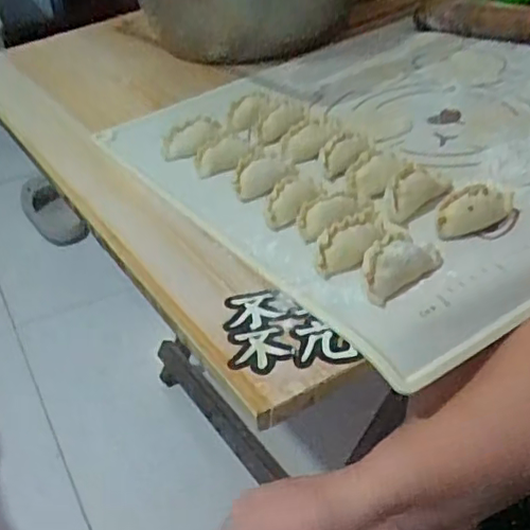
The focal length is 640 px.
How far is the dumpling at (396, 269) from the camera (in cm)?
39.3
